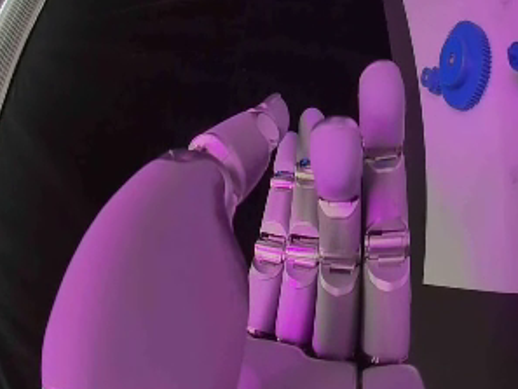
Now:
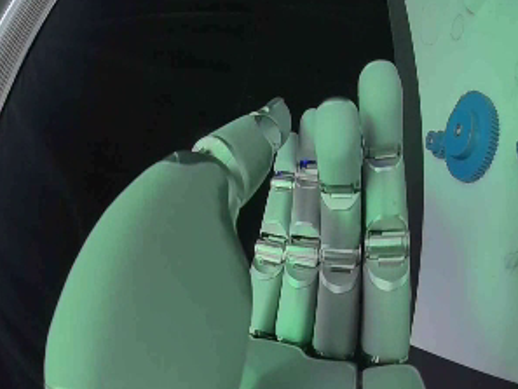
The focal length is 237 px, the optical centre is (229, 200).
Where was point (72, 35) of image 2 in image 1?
[62, 36]
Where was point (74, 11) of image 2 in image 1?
[62, 12]
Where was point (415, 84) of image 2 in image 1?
[407, 31]
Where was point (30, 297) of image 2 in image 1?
[41, 299]
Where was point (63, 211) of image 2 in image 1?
[67, 209]
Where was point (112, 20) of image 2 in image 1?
[101, 14]
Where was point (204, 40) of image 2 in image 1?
[195, 22]
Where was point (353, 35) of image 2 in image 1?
[342, 1]
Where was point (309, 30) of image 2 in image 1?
[298, 0]
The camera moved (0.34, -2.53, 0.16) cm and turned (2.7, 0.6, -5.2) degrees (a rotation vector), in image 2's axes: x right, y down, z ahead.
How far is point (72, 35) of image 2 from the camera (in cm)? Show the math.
Same point in image 1: (62, 36)
Lens distortion: too large to triangulate
Depth ≈ 89.6 cm
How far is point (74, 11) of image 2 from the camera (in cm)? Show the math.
Same point in image 1: (62, 12)
Lens distortion: too large to triangulate
Depth ≈ 94.5 cm
